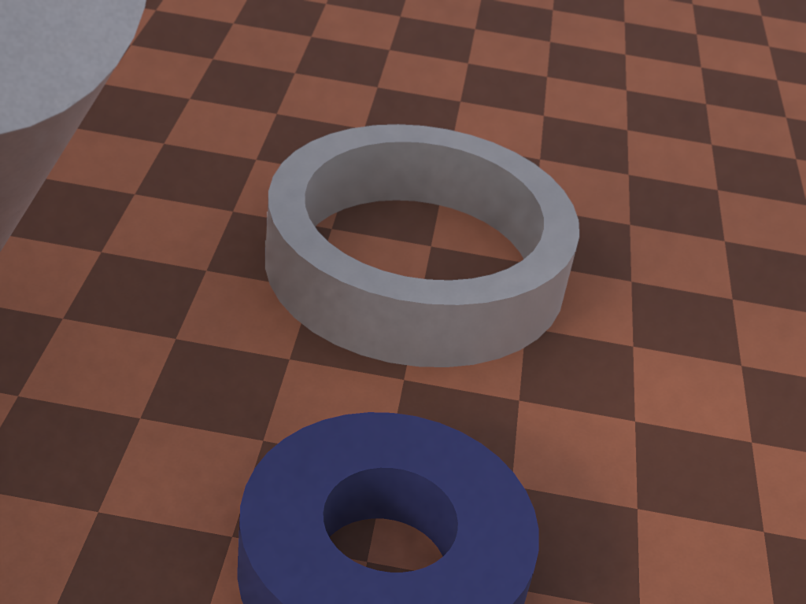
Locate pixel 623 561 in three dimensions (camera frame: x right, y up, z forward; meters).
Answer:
(0.056, -0.066, 0.303)

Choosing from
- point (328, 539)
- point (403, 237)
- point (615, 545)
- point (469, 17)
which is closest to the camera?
point (328, 539)

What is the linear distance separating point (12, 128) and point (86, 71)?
15 mm

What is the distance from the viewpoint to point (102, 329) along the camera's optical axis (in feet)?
1.14

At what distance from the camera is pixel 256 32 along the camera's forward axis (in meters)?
0.51

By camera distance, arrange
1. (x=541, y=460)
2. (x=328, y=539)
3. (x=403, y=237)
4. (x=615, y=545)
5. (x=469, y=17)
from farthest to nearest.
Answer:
(x=469, y=17)
(x=403, y=237)
(x=541, y=460)
(x=615, y=545)
(x=328, y=539)

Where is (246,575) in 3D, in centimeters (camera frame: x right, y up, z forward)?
(-3.6, -6.2, 27.1)

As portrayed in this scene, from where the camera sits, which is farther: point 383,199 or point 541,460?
point 383,199

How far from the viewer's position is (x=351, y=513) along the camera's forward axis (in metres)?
0.30

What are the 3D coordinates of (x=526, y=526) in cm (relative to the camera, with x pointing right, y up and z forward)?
(3.0, -5.4, 28.3)

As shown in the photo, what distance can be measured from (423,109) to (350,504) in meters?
0.22

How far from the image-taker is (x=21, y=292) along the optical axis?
14.05 inches

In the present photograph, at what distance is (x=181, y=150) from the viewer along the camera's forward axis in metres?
0.43

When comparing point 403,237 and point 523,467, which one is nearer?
point 523,467

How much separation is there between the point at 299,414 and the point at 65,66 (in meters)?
0.17

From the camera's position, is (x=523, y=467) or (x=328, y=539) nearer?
(x=328, y=539)

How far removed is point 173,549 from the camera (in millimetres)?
289

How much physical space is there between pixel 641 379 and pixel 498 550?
103mm

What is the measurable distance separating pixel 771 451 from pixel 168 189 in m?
0.21

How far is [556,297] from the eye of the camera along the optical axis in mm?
366

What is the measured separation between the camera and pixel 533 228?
390mm

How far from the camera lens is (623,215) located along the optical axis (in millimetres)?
428

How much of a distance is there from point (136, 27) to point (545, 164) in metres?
0.28
